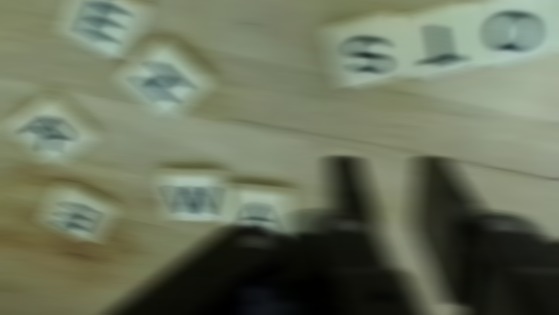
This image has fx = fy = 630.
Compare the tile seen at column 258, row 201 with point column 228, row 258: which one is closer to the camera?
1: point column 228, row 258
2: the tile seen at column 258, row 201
1: point column 228, row 258
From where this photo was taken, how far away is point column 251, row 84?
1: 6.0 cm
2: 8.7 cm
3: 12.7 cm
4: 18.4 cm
4: 18.4 cm
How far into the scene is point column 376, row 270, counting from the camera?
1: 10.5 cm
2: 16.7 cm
1: 10.5 cm
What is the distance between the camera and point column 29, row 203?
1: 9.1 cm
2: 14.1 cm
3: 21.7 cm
3: 21.7 cm
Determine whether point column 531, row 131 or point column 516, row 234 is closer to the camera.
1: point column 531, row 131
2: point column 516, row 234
2: point column 516, row 234
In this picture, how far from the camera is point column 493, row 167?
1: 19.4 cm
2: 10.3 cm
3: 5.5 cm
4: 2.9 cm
1: 19.4 cm
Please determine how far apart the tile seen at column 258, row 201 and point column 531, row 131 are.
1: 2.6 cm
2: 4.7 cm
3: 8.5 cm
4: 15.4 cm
3: 8.5 cm
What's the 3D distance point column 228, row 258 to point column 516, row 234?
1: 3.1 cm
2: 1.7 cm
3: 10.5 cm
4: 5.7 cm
4: 5.7 cm
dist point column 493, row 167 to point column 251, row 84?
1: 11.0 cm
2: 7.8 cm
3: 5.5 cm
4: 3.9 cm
2: 7.8 cm
